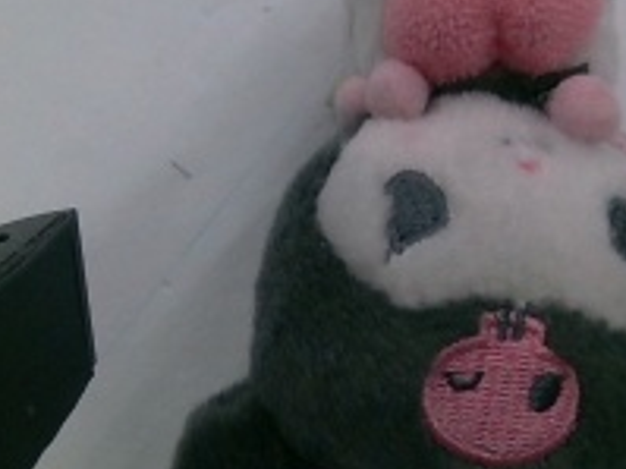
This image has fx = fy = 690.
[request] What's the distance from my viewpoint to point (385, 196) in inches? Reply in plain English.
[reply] Looks like 3.4 inches.
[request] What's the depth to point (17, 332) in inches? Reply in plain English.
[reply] The depth is 3.1 inches.
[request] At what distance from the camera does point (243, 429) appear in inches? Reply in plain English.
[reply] Maybe 3.9 inches.
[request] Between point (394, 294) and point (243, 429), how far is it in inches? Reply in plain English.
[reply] Just about 1.3 inches.
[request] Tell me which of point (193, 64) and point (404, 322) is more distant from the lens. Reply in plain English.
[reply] Probably point (193, 64).
